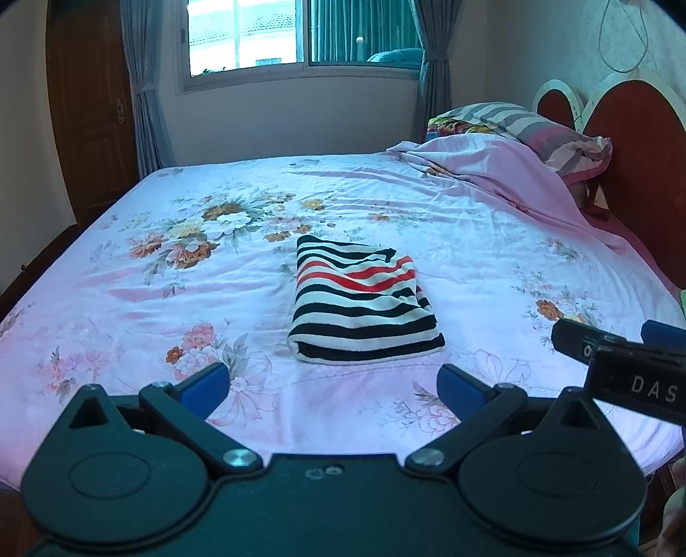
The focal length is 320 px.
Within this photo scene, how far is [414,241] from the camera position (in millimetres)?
709

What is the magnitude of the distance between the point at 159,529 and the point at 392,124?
227.2 cm

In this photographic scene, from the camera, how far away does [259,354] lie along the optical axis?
450 mm

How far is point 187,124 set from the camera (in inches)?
71.48

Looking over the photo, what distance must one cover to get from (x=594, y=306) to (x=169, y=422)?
2.500ft

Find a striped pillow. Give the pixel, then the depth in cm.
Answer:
(535, 124), 87.7 cm

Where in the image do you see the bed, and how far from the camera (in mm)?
[128, 300], 562 mm

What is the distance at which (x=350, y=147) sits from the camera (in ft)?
6.586

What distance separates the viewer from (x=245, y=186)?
106.0 cm

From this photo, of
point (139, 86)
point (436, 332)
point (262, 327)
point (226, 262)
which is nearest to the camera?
point (436, 332)

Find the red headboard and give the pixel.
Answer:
(643, 150)

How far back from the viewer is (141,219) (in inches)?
34.62

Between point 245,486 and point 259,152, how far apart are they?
2.216 meters

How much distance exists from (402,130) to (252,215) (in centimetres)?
159.0

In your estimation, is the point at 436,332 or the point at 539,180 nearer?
the point at 436,332

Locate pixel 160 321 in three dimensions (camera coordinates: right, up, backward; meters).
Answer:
(-0.314, -0.056, -0.512)

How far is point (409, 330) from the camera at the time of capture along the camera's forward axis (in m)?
0.434

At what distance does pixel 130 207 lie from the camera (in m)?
0.971

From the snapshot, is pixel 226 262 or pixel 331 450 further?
pixel 226 262

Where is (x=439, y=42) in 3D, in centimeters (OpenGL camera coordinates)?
(67.7, 161.0, -151.9)
